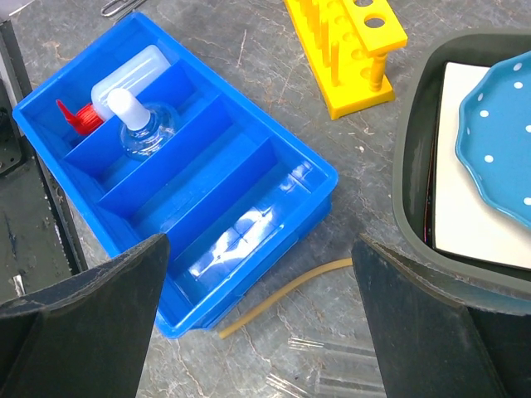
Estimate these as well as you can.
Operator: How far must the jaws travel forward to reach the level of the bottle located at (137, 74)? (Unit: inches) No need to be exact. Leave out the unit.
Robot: 12
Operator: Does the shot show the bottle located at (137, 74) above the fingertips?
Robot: yes
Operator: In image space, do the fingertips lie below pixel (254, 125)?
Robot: yes
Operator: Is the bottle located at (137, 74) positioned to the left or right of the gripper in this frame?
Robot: left
